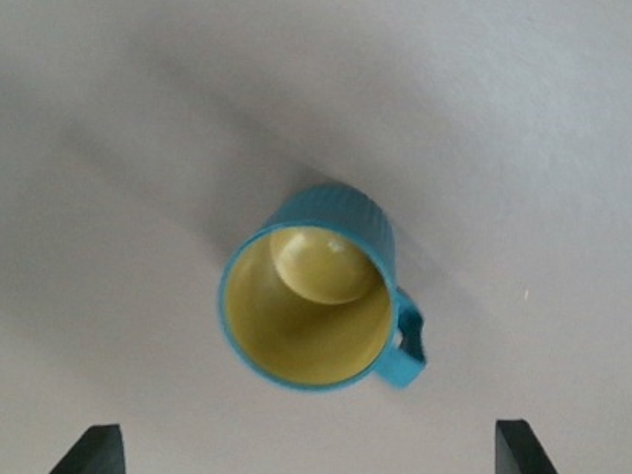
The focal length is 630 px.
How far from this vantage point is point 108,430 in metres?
0.149

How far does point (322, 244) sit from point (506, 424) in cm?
22.3

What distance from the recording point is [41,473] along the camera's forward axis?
0.444 m

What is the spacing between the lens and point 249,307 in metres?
0.323

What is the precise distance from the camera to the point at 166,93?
35.9 cm

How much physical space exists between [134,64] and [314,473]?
0.906ft

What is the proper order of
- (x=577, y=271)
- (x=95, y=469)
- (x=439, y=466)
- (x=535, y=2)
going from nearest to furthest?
(x=95, y=469) → (x=535, y=2) → (x=577, y=271) → (x=439, y=466)

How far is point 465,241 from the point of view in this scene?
0.356 meters

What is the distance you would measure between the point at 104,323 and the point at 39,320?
4.4 centimetres

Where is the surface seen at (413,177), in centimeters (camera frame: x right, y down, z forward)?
(5.5, -3.4, 35.1)

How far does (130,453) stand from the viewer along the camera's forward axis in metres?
0.430

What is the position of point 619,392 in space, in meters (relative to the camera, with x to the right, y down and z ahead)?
(0.181, 0.092, 0.367)

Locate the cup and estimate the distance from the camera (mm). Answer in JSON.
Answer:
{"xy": [307, 307], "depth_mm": 361}

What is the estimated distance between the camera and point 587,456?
0.382 m

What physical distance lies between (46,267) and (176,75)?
0.148 meters

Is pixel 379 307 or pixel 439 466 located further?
pixel 439 466

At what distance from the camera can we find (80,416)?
427 millimetres

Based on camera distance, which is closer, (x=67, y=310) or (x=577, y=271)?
(x=577, y=271)
